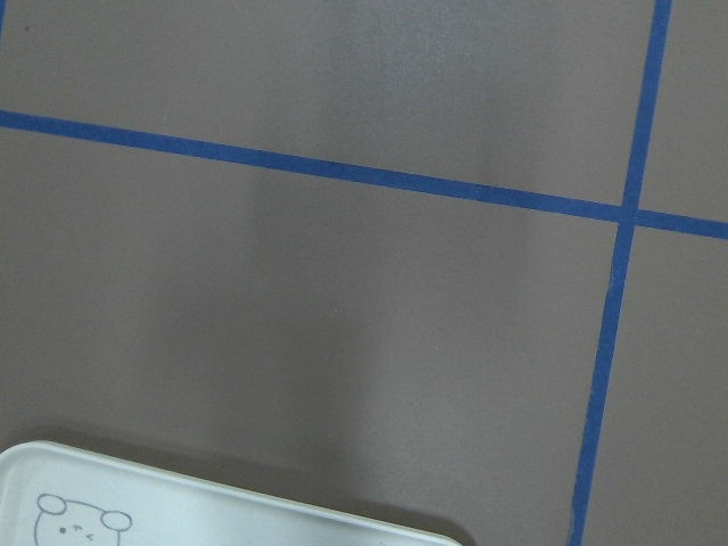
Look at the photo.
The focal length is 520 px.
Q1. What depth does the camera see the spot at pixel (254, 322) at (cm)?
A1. 32.4 centimetres

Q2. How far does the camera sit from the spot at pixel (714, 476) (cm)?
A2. 32.1 centimetres

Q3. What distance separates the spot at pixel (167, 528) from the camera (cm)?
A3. 32.3 centimetres

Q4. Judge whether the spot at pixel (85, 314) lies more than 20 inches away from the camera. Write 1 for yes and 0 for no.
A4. 0

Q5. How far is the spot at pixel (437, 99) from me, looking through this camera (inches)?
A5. 12.5 inches

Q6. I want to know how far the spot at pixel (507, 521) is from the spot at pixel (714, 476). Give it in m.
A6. 0.130 metres

